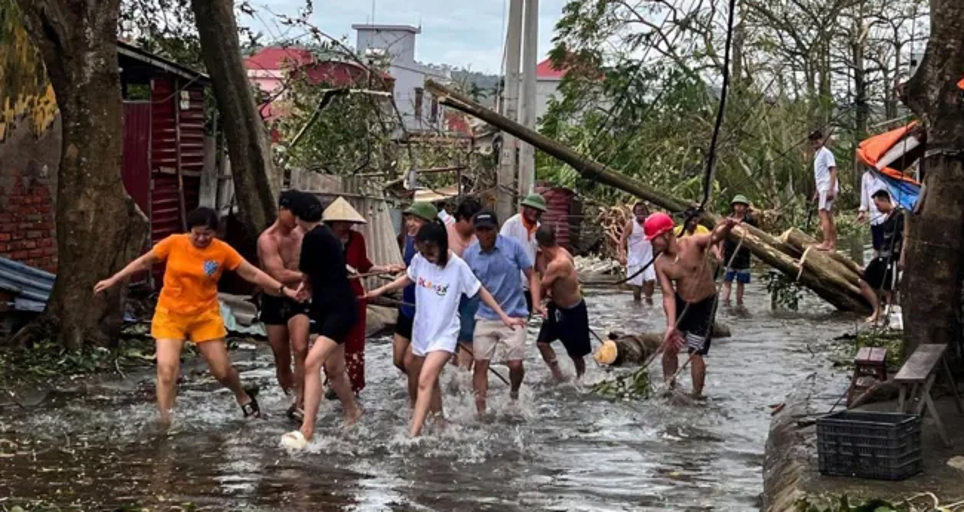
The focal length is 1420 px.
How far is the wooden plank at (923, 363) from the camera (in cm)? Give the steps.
Opposite edges: (893, 379), (947, 345)
True size ~ 40.1 cm
Size in pixels = sqrt((947 - 893)**2 + (379 - 345)**2) = 64 px
Distance = focal length * true size / size in pixels = 1420 * 40.1 / 64 = 889.7 cm
